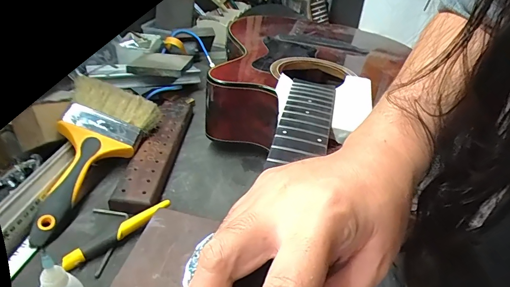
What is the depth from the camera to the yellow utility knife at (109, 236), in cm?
35.8
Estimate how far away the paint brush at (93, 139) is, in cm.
42.0
